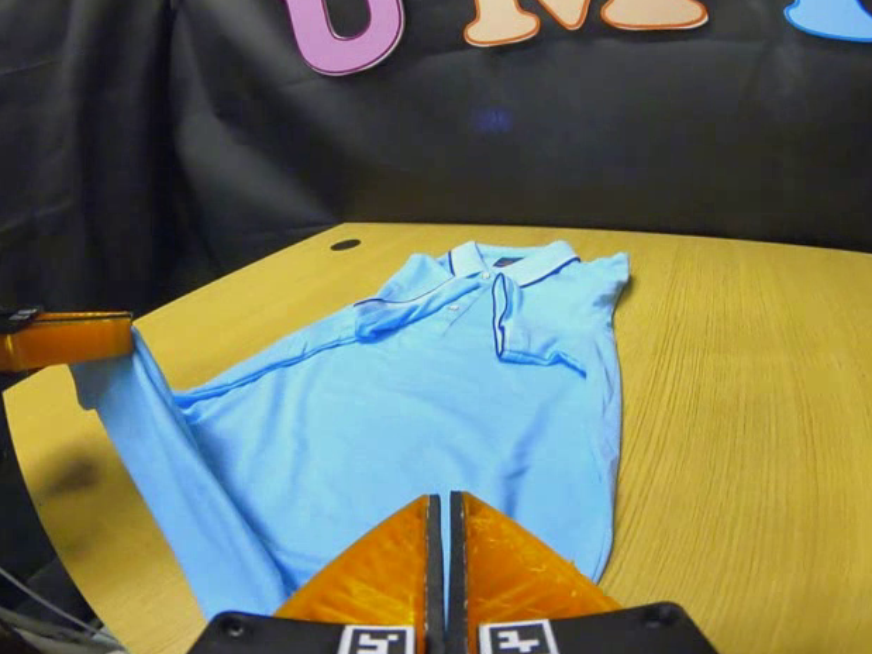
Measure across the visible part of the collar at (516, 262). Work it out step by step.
Actual size ~ 15.1 cm
Edges: (448, 264), (568, 262)
Apparent size = sqrt((568 - 448)**2 + (264 - 262)**2) = 120 px
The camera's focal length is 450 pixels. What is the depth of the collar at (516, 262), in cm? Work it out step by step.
Distance from the camera = focal length * actual size / apparent size = 450 * 15.1 / 120 = 56.6 cm
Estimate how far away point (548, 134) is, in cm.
61.2
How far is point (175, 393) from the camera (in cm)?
35.0
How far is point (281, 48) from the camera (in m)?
0.69
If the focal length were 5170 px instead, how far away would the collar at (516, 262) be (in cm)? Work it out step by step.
Distance from the camera = focal length * actual size / apparent size = 5170 * 15.1 / 120 = 650.6 cm
